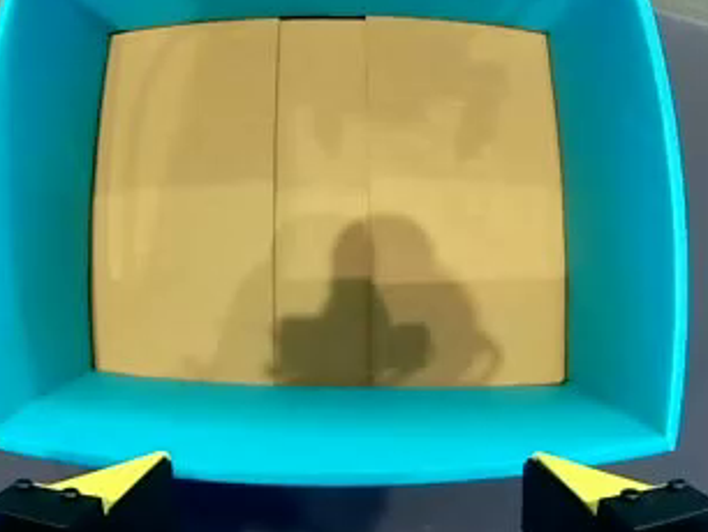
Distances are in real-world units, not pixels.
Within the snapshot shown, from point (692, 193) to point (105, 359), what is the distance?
50.1 centimetres

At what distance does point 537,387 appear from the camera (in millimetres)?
329

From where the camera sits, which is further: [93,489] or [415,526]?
[415,526]

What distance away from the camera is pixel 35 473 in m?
0.335

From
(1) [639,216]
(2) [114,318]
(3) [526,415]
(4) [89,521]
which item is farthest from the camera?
(2) [114,318]

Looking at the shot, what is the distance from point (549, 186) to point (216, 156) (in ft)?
0.803

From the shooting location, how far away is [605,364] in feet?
0.913

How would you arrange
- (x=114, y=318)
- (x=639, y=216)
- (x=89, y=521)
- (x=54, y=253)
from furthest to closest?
(x=114, y=318), (x=54, y=253), (x=639, y=216), (x=89, y=521)

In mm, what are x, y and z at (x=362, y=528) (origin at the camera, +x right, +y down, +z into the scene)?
(6, 201, 338)

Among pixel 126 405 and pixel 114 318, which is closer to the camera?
pixel 126 405

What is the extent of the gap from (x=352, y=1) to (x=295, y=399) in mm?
281

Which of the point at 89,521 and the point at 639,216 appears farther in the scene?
the point at 639,216

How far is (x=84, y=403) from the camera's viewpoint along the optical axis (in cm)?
26.3

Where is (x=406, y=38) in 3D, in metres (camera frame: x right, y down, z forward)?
(0.039, -0.172, 0.341)

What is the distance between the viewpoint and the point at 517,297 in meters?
0.339

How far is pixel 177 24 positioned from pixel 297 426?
312 millimetres

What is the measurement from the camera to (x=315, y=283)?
1.107 ft

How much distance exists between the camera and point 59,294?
0.291m

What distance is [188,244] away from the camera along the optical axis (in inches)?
13.25

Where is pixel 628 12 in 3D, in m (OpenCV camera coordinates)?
(0.155, -0.145, 0.219)

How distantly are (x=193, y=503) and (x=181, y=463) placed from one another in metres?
0.172

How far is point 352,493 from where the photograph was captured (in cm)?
33.9

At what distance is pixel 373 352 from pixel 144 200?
200 mm
